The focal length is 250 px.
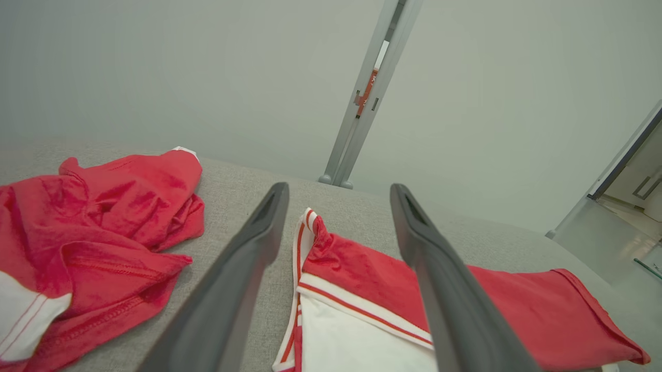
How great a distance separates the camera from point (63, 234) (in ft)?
0.538

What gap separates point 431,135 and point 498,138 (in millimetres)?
228

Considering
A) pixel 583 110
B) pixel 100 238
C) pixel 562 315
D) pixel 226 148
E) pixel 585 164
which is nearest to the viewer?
pixel 100 238

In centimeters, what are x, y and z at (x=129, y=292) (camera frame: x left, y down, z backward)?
(13.9, 8.0, -16.7)

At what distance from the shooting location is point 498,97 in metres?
0.721

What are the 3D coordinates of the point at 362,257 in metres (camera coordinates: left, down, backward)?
(-0.029, 0.075, -0.235)

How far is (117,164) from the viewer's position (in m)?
0.284

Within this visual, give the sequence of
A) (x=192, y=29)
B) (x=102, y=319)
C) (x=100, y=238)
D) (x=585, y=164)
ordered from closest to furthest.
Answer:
1. (x=102, y=319)
2. (x=100, y=238)
3. (x=192, y=29)
4. (x=585, y=164)

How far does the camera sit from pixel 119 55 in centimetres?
55.8

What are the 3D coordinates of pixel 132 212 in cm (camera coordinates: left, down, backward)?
(16.7, 3.1, -20.6)

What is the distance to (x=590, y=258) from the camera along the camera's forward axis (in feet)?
5.445

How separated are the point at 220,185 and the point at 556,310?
45.2 centimetres

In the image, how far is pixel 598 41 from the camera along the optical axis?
676mm

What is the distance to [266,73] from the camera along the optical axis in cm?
62.0

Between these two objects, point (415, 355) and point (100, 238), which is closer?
point (100, 238)

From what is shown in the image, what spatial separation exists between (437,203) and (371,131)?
0.376 m

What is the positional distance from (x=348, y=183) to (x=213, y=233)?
1.859ft

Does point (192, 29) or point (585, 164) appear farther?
point (585, 164)

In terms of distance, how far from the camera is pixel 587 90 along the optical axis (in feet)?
2.446

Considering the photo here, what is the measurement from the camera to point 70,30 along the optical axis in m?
0.519

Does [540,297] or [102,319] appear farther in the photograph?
[540,297]

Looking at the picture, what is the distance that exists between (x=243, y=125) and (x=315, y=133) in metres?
0.196

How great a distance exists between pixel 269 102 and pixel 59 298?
0.579m
